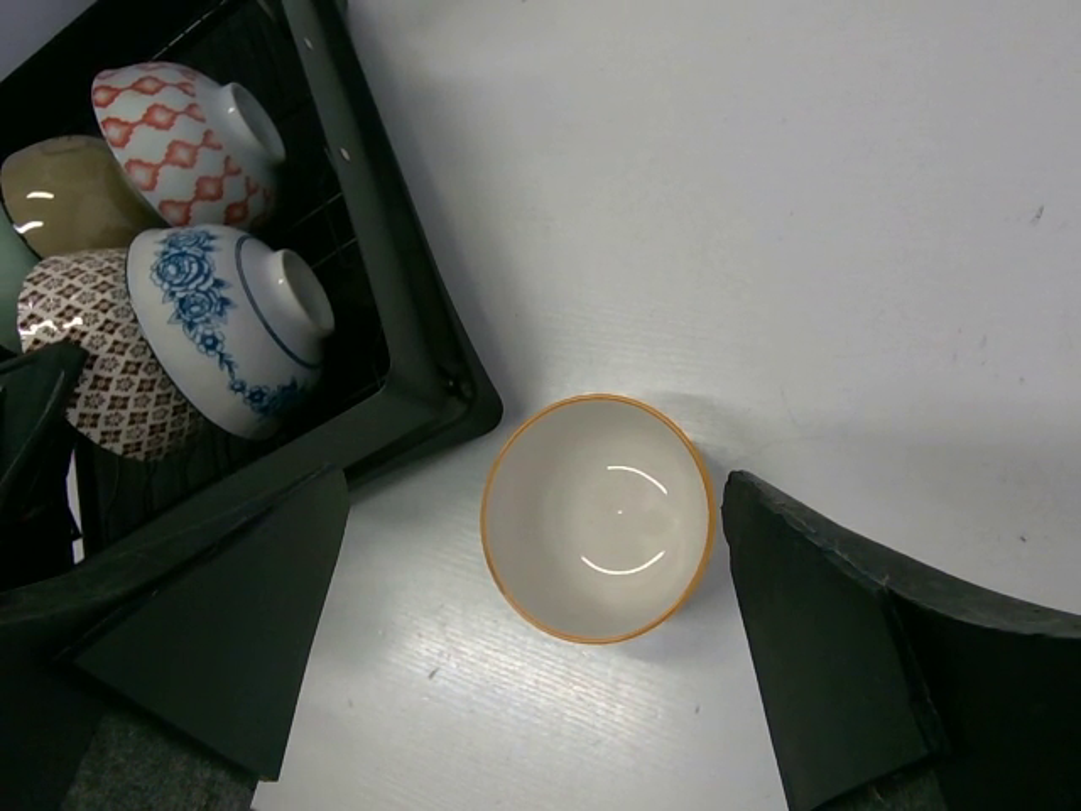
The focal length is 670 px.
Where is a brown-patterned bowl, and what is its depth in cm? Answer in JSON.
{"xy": [125, 406], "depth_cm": 31.2}
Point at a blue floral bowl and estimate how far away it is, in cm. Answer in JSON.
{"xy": [233, 313], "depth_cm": 30.2}
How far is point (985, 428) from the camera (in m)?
0.298
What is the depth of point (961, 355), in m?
0.308
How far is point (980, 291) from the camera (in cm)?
31.2
